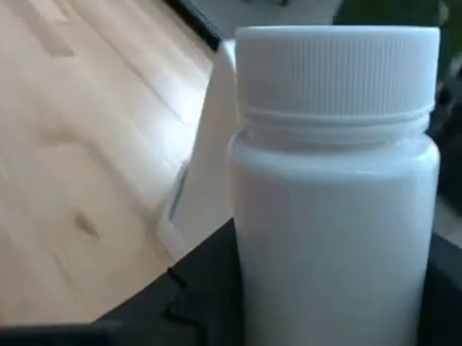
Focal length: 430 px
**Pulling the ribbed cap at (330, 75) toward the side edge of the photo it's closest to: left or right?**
right

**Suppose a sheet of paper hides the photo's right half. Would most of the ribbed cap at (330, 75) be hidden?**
yes

